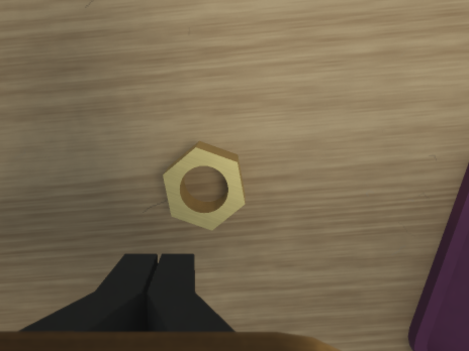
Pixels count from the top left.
Question: What's the lateral misalignment of the point at (415, 267) relative to the jaws? Tell me briefly.
Answer: 4.7 in right to line up with the point at (415, 267).

Question: Looking down the gripper's axis, how far ahead of the tips is the nut? Tell me briefly.
Answer: Looks like 5.2 in.

Question: How far in front of the end effector tip, along its axis, is the point at (415, 267)? Tell me briefly.
Answer: It's 5.6 in.

